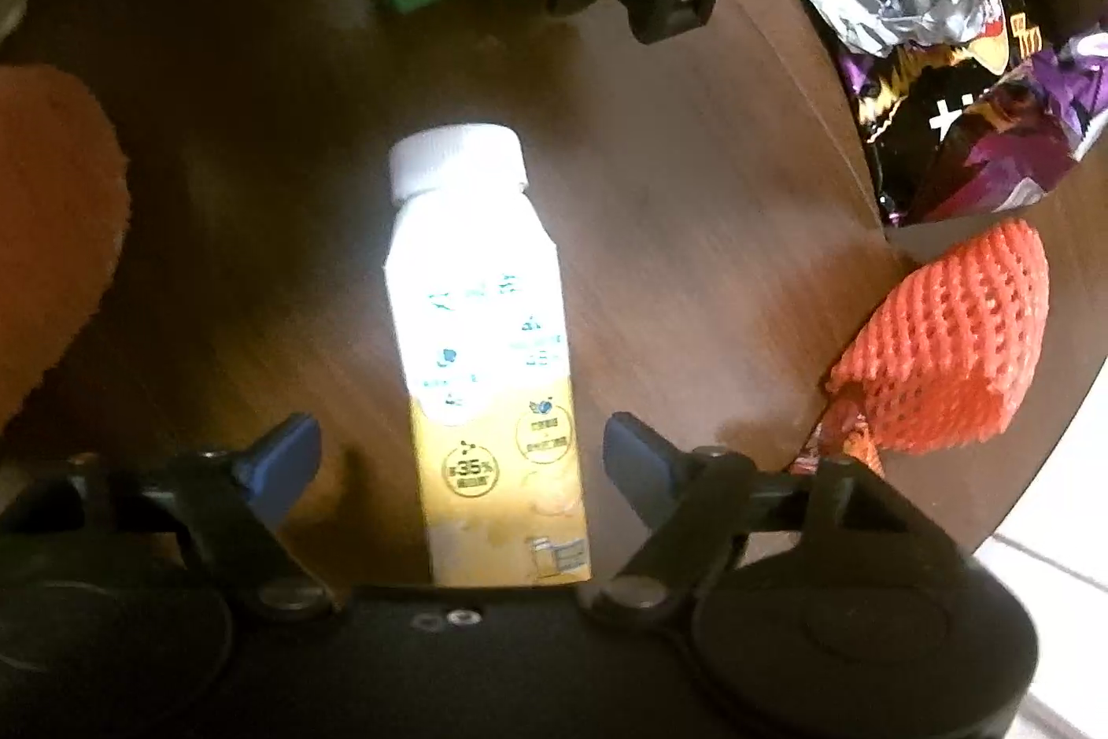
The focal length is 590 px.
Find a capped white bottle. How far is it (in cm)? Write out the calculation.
Location: (479, 350)
Endpoints: (402, 367), (568, 347)
Span in the image = √((568 - 402)² + (367 - 347)²) = 167 px
Real span ≈ 4.6 cm
Depth = focal length × real span / span in the image = 590 × 4.6 / 167 = 16.3 cm
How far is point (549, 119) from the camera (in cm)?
19.6
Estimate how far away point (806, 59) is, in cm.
19.7
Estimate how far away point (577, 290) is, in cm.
19.9
